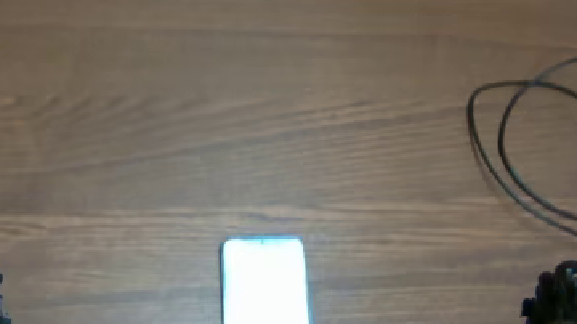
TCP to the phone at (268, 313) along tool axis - 259 mm
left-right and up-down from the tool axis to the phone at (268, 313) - 13 mm to the right, 274 mm down
